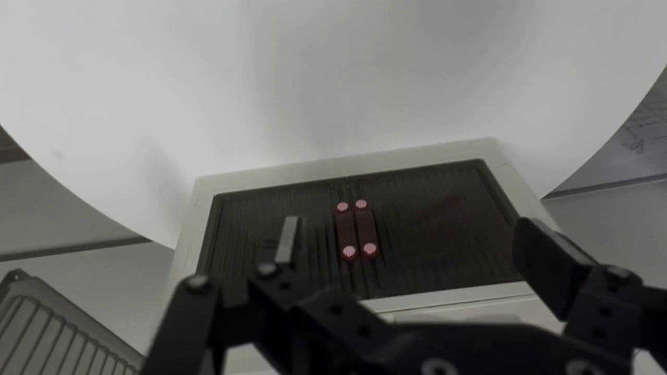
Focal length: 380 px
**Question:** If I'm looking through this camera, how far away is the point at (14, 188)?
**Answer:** 123.2 cm

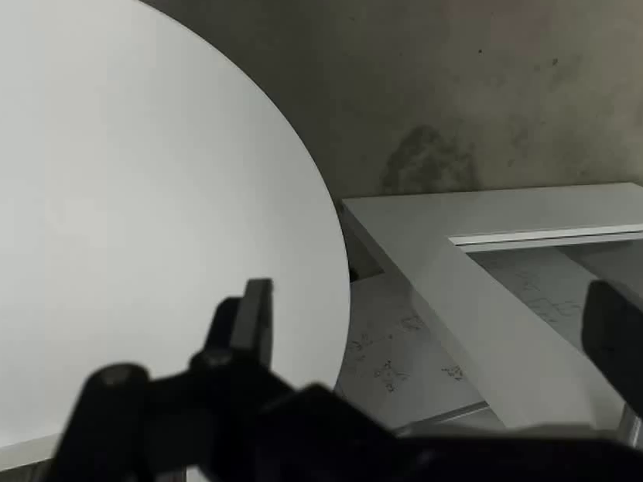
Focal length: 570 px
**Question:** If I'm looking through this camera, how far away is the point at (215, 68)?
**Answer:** 64.1 cm

